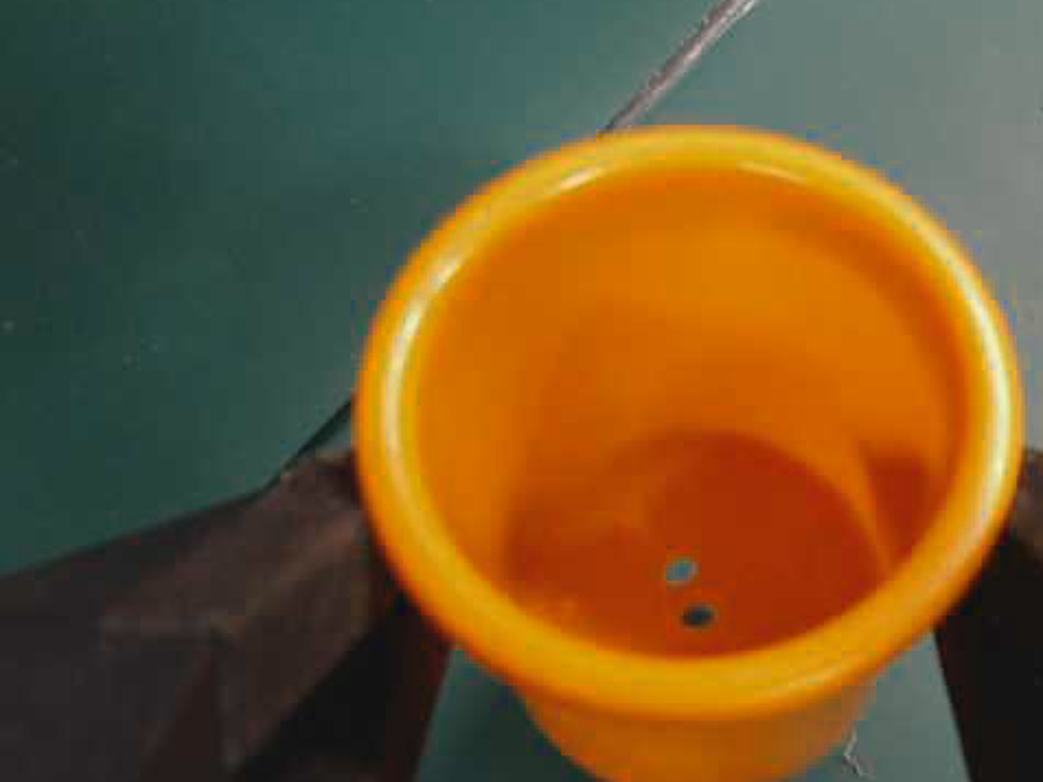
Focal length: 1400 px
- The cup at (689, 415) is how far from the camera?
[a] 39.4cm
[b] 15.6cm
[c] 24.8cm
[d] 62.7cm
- b
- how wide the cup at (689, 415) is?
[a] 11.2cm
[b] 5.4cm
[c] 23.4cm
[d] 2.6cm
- b
